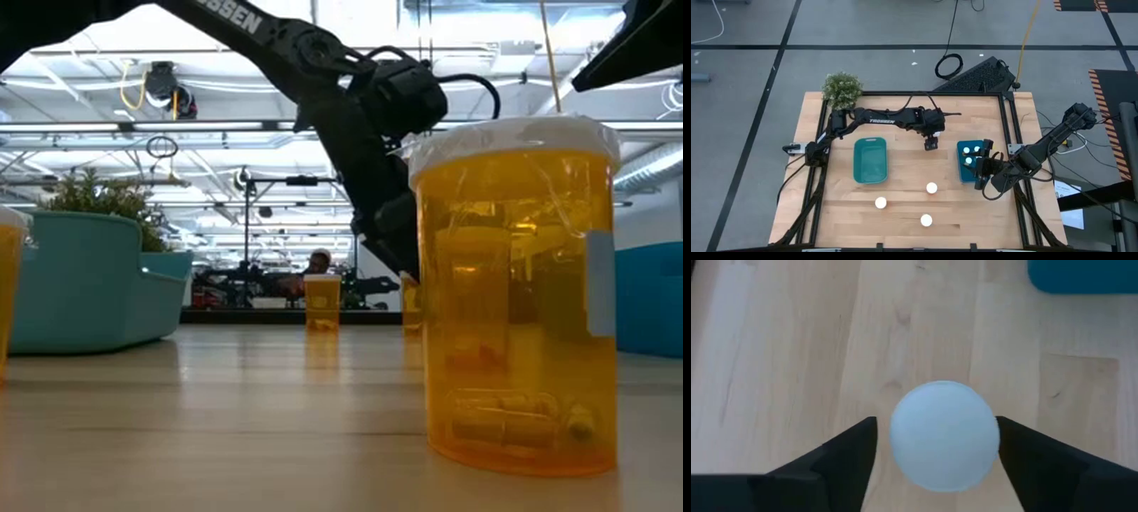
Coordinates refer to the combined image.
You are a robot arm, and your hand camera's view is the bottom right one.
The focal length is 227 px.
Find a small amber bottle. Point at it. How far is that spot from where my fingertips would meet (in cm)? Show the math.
Where the fingertips would meet: pixel (937, 427), depth ≈ 11.0 cm
Small amber bottle: pixel (945, 434), depth ≈ 8.8 cm
Forward = object depth - fingertip depth = 8.8 - 11.0 = -2.2 cm
Right of the fingertips ≈ 0.1 cm
Down from the fingertips ≈ -0.1 cm
Total distance = √(forward² + right² + down²) = √((-2.2)² + 0.1² + (-0.1)²) = 2.2 cm
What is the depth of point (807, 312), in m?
0.180
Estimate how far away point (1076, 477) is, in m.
0.059
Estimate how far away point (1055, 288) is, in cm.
14.9
